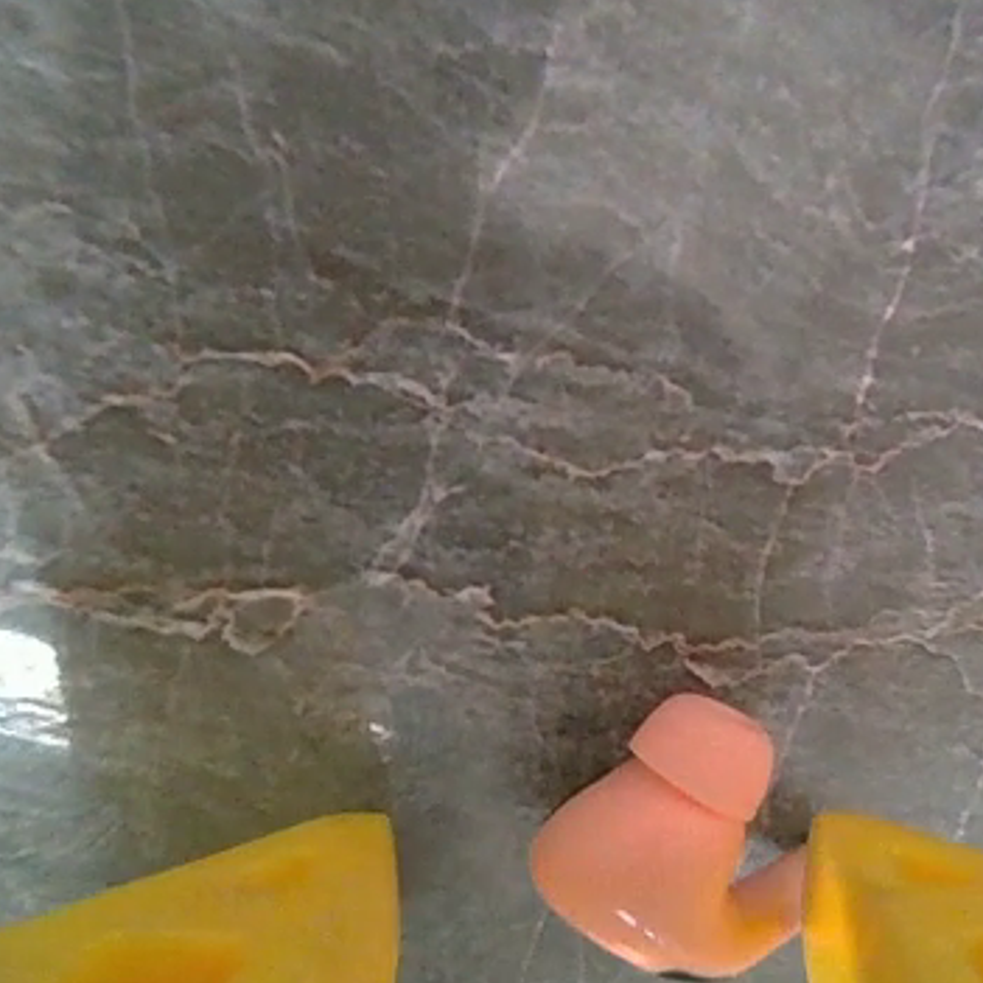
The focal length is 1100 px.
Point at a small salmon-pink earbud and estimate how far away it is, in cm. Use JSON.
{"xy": [634, 861], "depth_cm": 8.8}
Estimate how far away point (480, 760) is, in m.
0.09
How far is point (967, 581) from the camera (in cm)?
9.7
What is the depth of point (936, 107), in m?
0.08
